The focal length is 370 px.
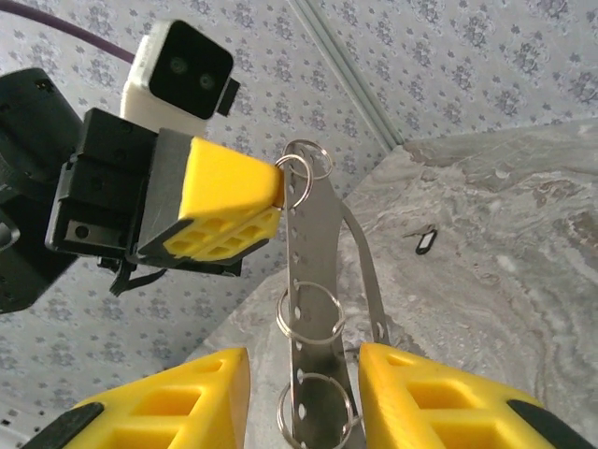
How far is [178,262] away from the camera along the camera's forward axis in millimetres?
177

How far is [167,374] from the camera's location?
0.08 m

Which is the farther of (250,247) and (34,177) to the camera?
(34,177)

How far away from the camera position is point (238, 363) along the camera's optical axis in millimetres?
82

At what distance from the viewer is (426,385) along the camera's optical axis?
2.81 inches

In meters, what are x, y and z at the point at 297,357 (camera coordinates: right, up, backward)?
(-0.001, -0.040, -0.109)

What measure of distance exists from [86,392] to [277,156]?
0.60 metres

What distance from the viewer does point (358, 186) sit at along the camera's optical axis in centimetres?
82.0

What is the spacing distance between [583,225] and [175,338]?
2.327 feet

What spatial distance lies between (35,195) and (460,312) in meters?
0.40

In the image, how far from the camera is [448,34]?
597 millimetres

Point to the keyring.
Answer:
(307, 166)

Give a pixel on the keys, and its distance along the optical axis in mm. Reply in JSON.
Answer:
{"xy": [425, 241], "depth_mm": 522}

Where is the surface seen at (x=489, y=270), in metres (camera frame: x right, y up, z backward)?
(0.215, -0.052, -0.413)

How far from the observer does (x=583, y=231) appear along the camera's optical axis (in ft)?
1.23

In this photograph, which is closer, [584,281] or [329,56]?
[584,281]

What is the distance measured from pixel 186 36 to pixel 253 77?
0.61 m

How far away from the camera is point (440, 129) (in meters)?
0.77

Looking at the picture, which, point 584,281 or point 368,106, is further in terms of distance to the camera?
point 368,106
